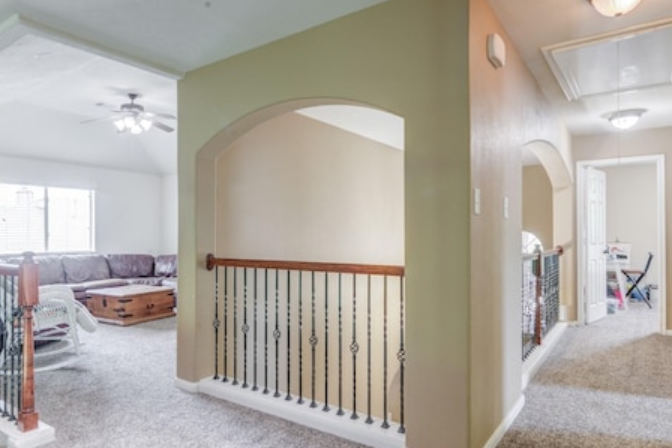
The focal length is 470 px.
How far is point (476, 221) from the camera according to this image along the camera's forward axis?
233cm

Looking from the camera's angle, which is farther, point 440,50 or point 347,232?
point 347,232

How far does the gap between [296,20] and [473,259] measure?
165 cm

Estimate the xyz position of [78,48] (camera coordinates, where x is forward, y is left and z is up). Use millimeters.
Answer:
(2846, 1620, 1104)

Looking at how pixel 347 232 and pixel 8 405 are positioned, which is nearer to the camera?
pixel 8 405

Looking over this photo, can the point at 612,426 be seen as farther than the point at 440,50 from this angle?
Yes

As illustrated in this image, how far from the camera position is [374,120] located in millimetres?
5243

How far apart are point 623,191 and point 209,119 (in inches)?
345

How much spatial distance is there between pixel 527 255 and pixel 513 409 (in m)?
1.58

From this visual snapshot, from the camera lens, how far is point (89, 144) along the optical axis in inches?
292

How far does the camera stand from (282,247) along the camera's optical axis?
4706 mm

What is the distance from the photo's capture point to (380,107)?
2.52 meters

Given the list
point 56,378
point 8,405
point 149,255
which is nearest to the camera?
point 8,405

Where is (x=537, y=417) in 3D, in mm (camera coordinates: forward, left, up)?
(3022, -1275, -1230)

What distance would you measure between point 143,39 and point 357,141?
3.26m

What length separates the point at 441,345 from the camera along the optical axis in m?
2.28

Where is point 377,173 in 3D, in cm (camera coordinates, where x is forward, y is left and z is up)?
(605, -52, 66)

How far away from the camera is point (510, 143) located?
117 inches

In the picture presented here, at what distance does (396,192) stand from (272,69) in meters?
3.64

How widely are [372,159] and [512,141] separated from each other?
307 centimetres

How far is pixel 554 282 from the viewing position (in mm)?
5517

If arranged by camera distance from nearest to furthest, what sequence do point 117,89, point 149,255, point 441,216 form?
point 441,216, point 117,89, point 149,255

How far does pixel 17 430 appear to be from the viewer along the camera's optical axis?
8.06ft
